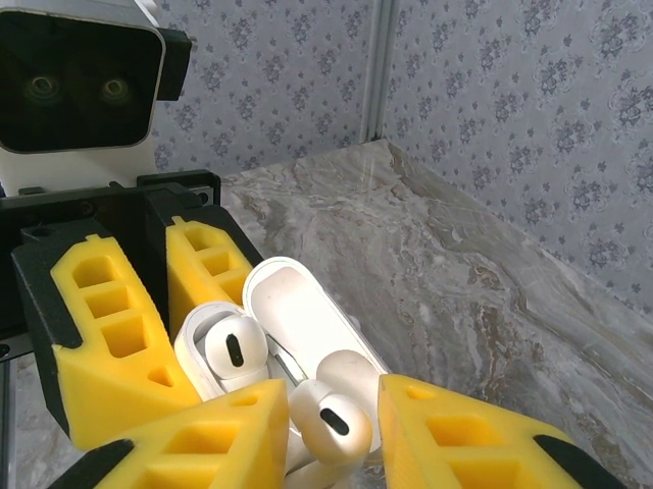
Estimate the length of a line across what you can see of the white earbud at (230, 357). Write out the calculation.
True size ≈ 1.5 cm
Opposite edges: (211, 369), (265, 336)
Size in the image = √((265 - 211)² + (369 - 336)²) = 63 px
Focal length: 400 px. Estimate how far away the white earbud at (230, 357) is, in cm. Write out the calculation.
Distance from the camera = focal length × true size / size in the image = 400 × 1.5 / 63 = 9.5 cm
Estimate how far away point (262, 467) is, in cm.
6.8
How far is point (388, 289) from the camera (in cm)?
54.1
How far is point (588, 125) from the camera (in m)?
0.533
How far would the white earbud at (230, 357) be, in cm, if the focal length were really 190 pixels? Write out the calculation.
Distance from the camera = focal length × true size / size in the image = 190 × 1.5 / 63 = 4.5 cm
